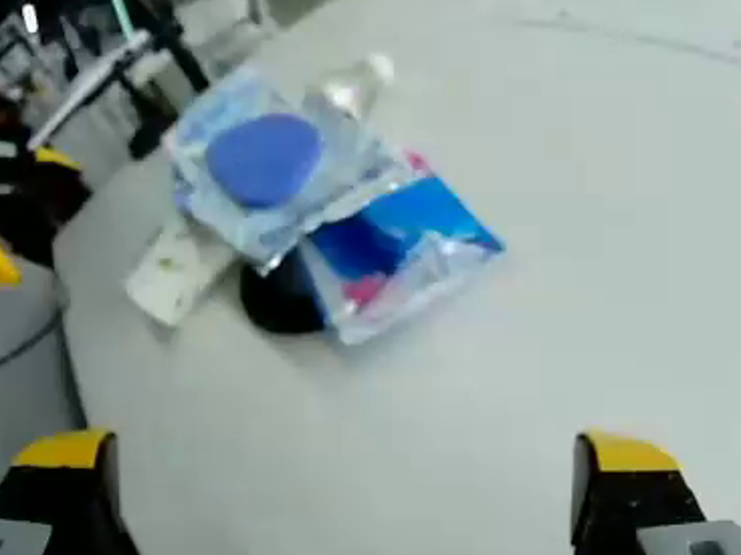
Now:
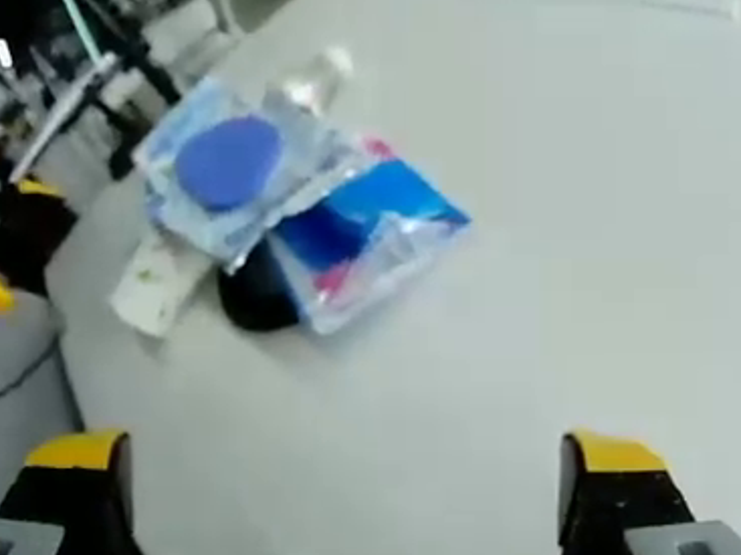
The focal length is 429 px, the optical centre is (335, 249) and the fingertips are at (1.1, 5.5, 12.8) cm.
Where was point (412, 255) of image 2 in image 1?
[447, 275]
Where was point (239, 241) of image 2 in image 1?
[274, 242]
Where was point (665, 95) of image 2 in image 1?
[700, 141]
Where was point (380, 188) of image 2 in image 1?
[421, 204]
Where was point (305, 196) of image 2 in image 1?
[346, 204]
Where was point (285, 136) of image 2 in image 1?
[326, 139]
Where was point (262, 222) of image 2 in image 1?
[299, 225]
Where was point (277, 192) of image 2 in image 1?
[316, 197]
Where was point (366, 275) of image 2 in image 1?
[402, 291]
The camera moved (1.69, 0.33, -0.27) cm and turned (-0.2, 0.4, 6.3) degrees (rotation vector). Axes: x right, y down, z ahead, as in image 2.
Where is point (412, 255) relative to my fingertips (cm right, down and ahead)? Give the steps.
Match in image 1: (447, 275)
Lens distortion: small
Corrected for the turn = (447, 275) rotated by (0.2, -0.4, -6.3) degrees = (446, 261)
Parallax in x = 446 - 412 = 34 px
Pixels from centre = 446 - 335 = 111 px
Depth = (focal length * move right - pixels from centre * move ahead) / parallax = (429 * 1.69 - 111 * (-0.27)) / 34 = (725.01 - (-29.97)) / 34 = 754.98 / 34 = 22.2 cm
Right of the camera = (x - centre x) * depth / focal length = (412 - 335) * 22.2 / 429 = 4.0 cm
Down from the camera = (y - centre y) * depth / focal length = (255 - 249) * 22.2 / 429 = 0.3 cm
Offset = (right, down, depth) - fingertips = (4.0, 0.3, 22.2) - (1.1, 5.5, 12.8) = (2.9, -5.2, 9.4) cm
If I closed now, would that point be between the fingertips? no
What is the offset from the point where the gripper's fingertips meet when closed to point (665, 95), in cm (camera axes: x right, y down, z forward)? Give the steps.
Match in image 1: (700, 141)
Lens distortion: too large to triangulate
Depth: about 20.2 cm
Right of the camera: about 21.2 cm
Down from the camera: about -9.9 cm
Offset = (right, down, depth) - fingertips = (21.2, -9.9, 20.2) - (1.1, 5.5, 12.8) = (20.1, -15.4, 7.4) cm
If I closed now, would that point be between the fingertips? no
